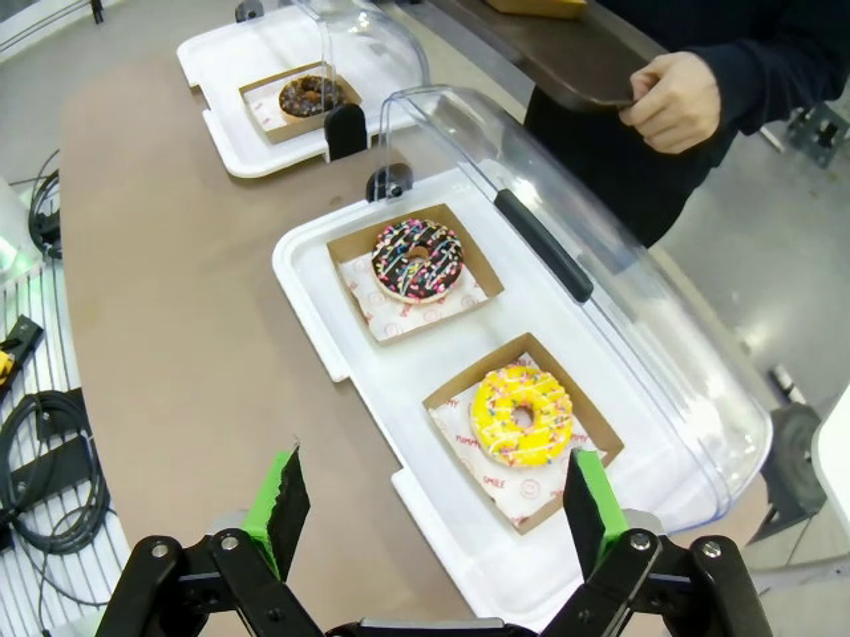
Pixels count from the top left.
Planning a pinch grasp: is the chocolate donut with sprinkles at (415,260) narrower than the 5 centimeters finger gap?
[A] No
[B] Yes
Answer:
A
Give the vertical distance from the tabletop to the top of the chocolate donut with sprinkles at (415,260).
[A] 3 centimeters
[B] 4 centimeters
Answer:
B
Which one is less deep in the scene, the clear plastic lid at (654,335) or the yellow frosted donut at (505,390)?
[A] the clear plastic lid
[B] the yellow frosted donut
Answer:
A
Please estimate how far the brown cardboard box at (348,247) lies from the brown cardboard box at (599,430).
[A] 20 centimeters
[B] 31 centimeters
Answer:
B
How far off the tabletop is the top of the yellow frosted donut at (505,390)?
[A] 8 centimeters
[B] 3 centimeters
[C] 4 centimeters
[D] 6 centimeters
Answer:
C
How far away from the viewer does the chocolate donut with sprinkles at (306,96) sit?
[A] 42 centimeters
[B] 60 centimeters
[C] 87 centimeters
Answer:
B
